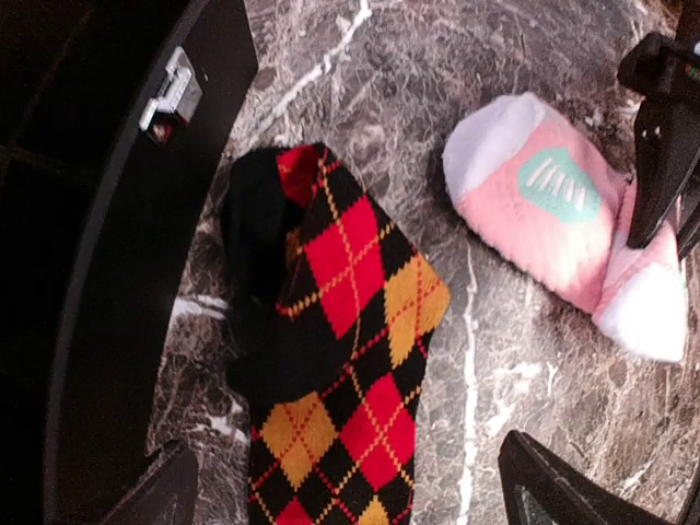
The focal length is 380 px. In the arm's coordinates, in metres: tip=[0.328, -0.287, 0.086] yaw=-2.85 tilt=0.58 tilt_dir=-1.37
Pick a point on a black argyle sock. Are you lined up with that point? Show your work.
Black argyle sock: pixel (338, 361)
Spot straight below the gripper: (340, 412)
Error right in the picture ≈ -0.001 m
Error up in the picture ≈ 0.025 m
Picture right, in the arm's axes = (cos(yaw), sin(yaw)) = (cos(-2.85), sin(-2.85)) = (-0.958, -0.287)
Picture up, in the arm's axes = (-sin(yaw), cos(yaw)) = (0.287, -0.958)
Move = error right × picture right + error up × picture up = -0.001 × (-0.958, -0.287) + 0.025 × (0.287, -0.958) = (0.008, -0.024) m
Target = tip + move = (0.328, -0.287) + (0.008, -0.024) = (0.336, -0.311) m
Length of the move = √(0.008² + (-0.024)²) = 0.025 m
Lined up (within 0.02 m)? 0.025 ≥ 0.02, so no
